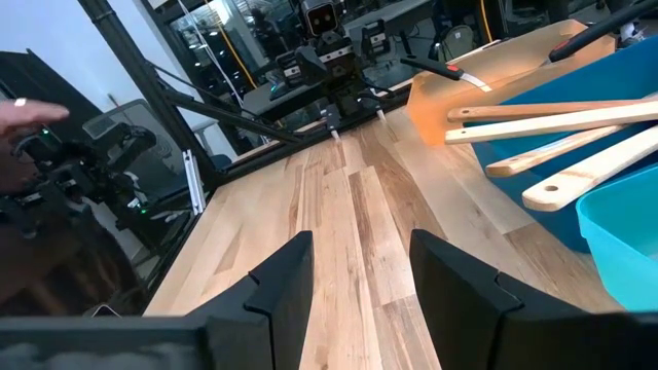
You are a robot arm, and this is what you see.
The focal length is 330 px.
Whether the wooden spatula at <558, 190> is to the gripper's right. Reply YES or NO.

YES

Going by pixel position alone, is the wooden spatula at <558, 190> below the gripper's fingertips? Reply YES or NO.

NO.

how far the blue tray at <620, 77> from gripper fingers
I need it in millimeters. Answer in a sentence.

The distance from the fingertips to the blue tray at <620, 77> is 424 millimeters.

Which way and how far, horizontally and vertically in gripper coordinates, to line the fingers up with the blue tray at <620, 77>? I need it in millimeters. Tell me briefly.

The gripper should go 305 millimeters right and 38 millimeters up.

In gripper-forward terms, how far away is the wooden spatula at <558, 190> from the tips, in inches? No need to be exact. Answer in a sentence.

Projected onto the approach axis, the distance from the fingertips to the wooden spatula at <558, 190> comes to 4 inches.

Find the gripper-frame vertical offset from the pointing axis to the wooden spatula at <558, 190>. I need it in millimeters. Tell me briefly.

Move the gripper 21 millimeters down.

